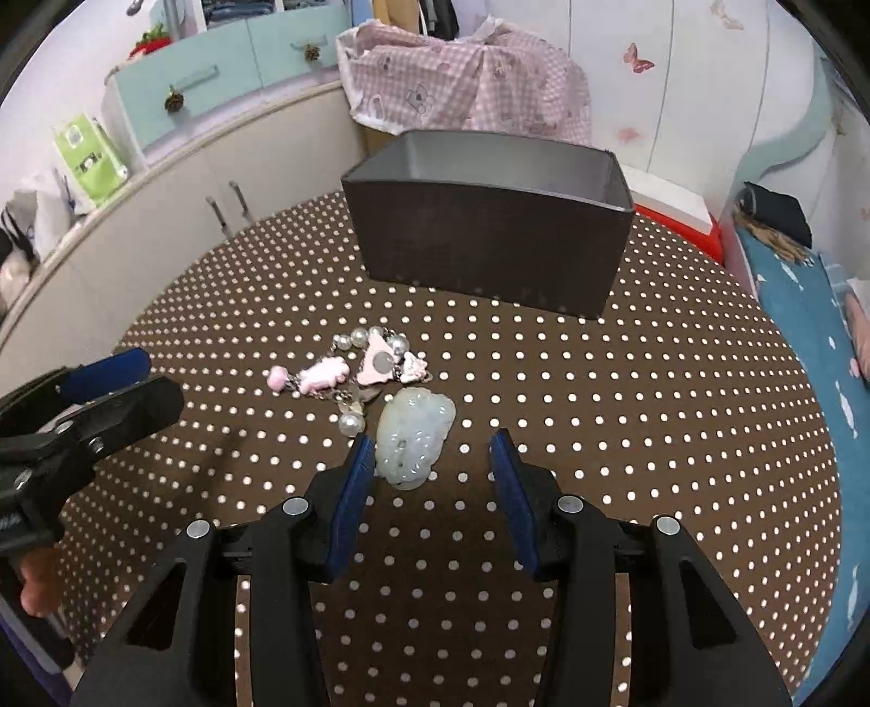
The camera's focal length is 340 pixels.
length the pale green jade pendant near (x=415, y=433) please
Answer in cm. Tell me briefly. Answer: Somewhere around 4.2 cm.
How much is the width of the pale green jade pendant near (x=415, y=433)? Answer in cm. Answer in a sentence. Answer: I'd say 2.8 cm.
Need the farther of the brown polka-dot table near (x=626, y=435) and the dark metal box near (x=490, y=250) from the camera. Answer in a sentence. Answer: The dark metal box lies farther out.
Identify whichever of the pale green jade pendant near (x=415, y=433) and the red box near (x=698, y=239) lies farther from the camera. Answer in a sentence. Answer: I'd go with the red box.
